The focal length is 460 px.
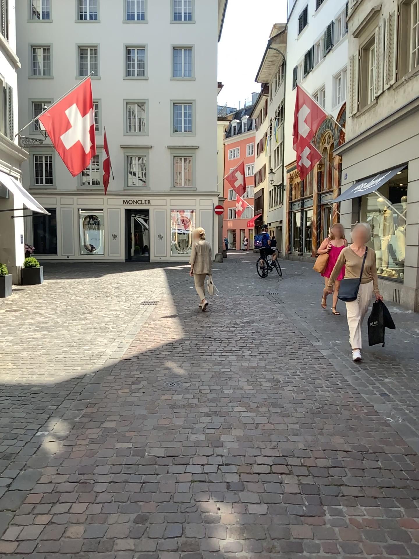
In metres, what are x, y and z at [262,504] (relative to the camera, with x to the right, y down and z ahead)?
(0.29, 1.27, 2.61)

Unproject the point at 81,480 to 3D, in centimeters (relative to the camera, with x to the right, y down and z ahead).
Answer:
(-80, 125, 288)

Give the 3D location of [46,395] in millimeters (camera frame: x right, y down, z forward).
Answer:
(-1545, 1102, 4367)

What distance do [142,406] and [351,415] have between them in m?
1.79

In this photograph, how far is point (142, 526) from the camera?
2.43m

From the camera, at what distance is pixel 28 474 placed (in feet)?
9.78

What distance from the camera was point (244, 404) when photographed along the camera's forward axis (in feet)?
13.4

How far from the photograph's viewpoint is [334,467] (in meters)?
3.05

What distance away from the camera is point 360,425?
3.73m

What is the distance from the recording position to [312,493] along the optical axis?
8.96 feet

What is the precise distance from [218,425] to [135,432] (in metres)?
0.64

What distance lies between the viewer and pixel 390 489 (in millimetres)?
2814

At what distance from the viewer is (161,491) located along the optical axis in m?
2.74

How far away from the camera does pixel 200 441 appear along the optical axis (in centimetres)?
338
